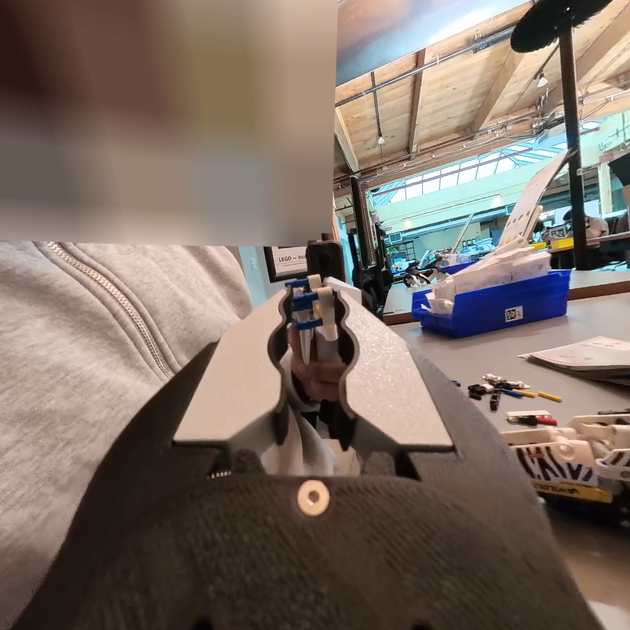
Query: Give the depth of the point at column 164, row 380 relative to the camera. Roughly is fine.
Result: About 20 centimeters.
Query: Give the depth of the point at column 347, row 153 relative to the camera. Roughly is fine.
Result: About 500 centimeters.
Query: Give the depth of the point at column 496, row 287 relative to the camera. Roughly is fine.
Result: About 58 centimeters.
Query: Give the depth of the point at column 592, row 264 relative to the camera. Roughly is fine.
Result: About 280 centimeters.
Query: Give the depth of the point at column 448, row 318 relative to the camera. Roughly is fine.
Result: About 60 centimeters.
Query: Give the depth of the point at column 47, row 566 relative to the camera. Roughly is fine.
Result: About 11 centimeters.
